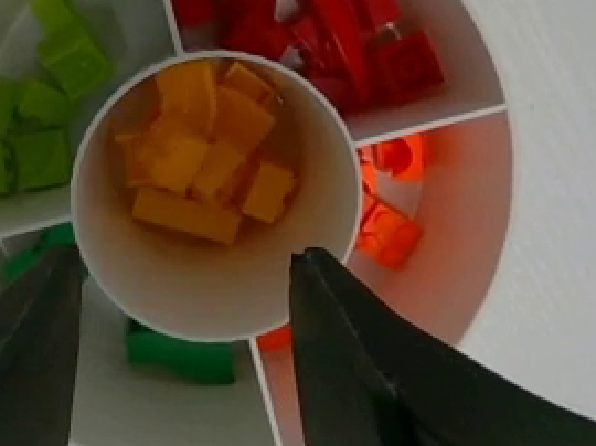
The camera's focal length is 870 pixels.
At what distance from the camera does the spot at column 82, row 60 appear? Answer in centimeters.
24.9 centimeters
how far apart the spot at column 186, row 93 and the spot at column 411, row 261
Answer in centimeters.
8.4 centimeters
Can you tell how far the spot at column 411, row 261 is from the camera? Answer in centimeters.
26.5 centimeters
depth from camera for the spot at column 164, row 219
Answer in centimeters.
24.7 centimeters
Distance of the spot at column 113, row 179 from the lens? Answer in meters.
0.225 meters
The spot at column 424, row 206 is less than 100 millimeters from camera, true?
No
